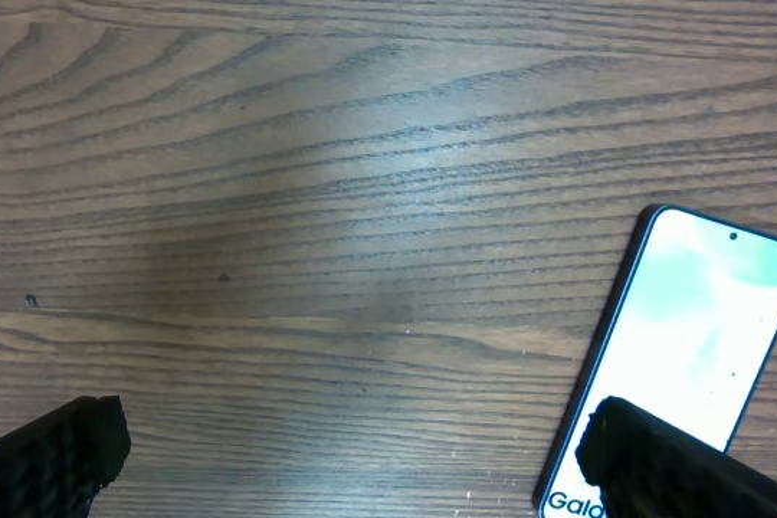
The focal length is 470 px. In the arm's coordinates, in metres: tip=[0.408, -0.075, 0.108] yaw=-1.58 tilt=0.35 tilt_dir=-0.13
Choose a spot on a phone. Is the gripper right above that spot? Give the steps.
Phone: pixel (701, 300)
Where the gripper would land: (323, 307)
Offset right in the picture: about 0.167 m
Offset up in the picture: about 0.005 m
Picture right, in the arm's axes = (cos(yaw), sin(yaw)) = (cos(-1.58), sin(-1.58)) = (-0.009, -1.000)
Picture up, in the arm's axes = (-sin(yaw), cos(yaw)) = (1.000, -0.009)
Move = offset right * picture right + offset up * picture up = 0.167 * (-0.009, -1.000) + 0.005 * (1.000, -0.009) = (0.003, -0.167) m
New position = tip + move = (0.408, -0.075) + (0.003, -0.167) = (0.411, -0.242) m
Distance to move = sqrt(0.003^2 + (-0.167)^2) = 0.167 m
Lined up (within 0.02 m)? 0.167 >= 0.02, so no
